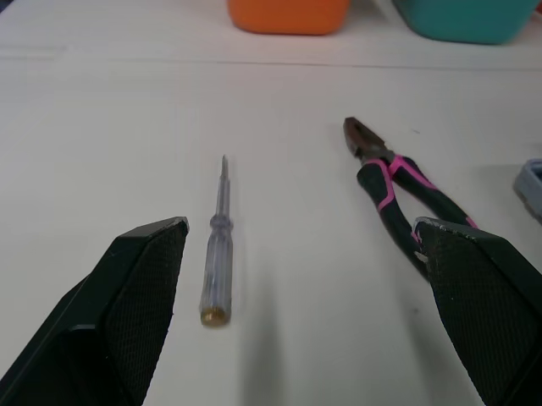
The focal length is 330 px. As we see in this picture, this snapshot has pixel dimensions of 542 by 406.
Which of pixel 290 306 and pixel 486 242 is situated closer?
pixel 486 242

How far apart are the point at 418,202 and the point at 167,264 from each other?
208 millimetres

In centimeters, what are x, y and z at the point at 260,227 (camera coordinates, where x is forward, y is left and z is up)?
(22.1, 0.7, -1.7)

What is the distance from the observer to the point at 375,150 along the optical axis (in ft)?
0.848

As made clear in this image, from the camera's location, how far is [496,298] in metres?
0.066

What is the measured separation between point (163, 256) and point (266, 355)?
10.9 cm

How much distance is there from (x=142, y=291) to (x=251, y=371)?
113 millimetres

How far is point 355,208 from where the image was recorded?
0.241 metres

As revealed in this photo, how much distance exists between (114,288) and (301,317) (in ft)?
0.450

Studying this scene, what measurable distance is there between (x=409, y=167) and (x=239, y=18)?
29.4cm

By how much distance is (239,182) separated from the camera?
0.819 feet

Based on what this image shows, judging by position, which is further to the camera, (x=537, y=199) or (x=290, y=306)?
(x=537, y=199)

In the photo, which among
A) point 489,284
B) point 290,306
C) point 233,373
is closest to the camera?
point 489,284

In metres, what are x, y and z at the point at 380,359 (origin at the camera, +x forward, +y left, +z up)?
(0.165, -0.055, -0.079)

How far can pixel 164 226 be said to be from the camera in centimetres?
8.6

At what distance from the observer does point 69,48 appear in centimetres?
37.0

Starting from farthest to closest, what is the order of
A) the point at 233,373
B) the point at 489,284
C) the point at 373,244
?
the point at 373,244, the point at 233,373, the point at 489,284

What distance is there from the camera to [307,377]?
160 mm

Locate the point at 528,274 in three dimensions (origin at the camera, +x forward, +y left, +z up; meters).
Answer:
(0.064, -0.050, -0.014)

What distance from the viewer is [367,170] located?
0.806 feet

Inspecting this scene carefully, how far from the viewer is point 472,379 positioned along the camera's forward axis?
73 mm

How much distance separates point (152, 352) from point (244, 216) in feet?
0.510

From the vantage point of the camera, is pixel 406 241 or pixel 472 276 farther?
pixel 406 241
